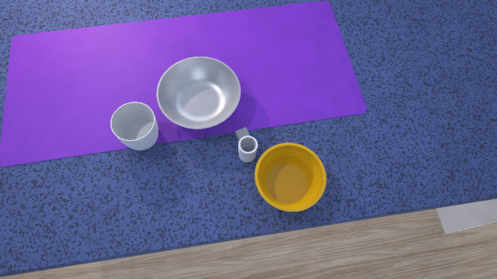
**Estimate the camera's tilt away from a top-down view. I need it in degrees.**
23°

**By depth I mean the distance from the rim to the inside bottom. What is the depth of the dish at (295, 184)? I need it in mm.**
42 mm

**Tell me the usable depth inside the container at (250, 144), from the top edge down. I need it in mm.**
43 mm

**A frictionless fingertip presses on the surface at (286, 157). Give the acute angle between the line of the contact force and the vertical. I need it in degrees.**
66°

